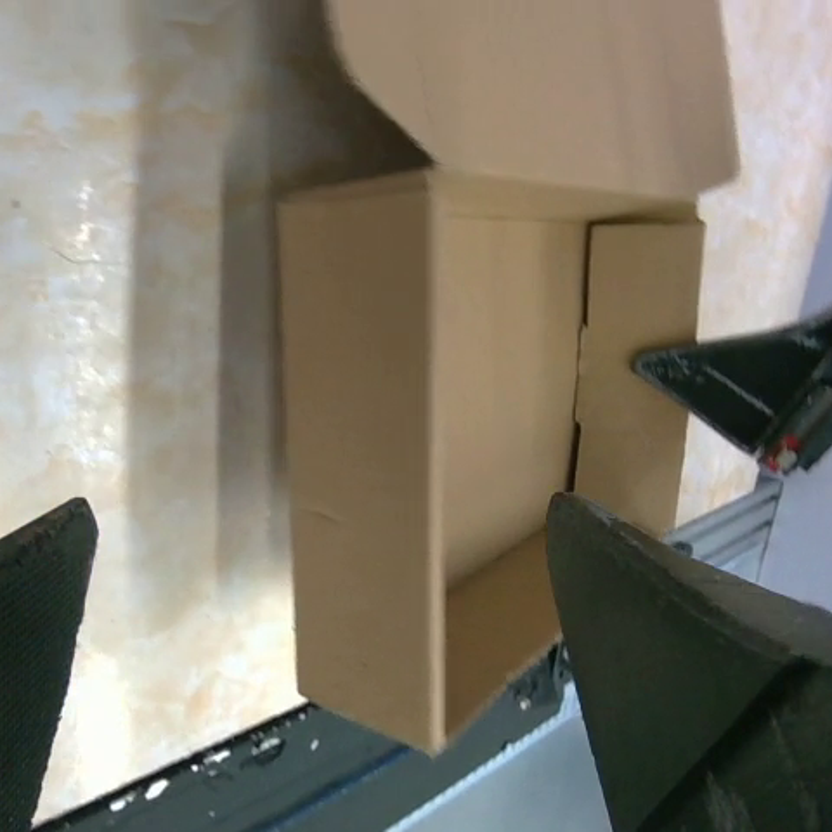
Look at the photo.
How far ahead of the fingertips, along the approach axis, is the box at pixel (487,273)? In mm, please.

203

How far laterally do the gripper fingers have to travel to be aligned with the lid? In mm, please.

75 to the right

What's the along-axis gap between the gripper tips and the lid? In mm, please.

171

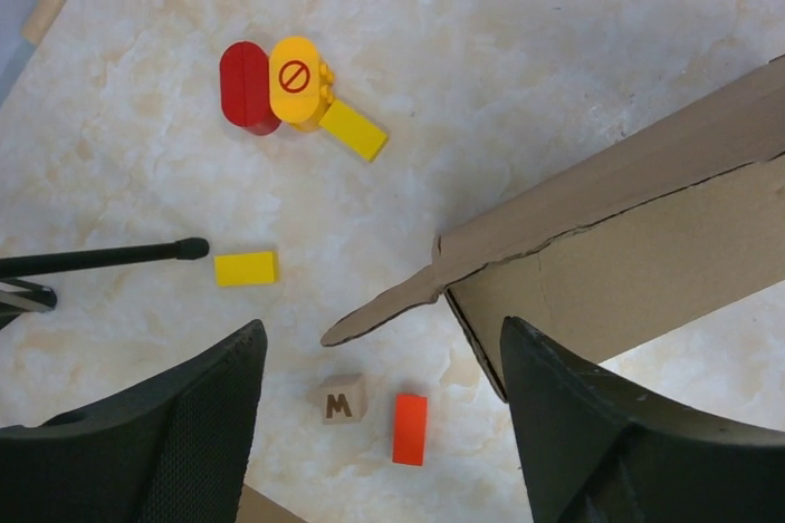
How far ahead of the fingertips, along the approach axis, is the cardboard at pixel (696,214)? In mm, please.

45

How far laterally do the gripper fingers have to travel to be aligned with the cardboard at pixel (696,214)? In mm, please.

112 to the right

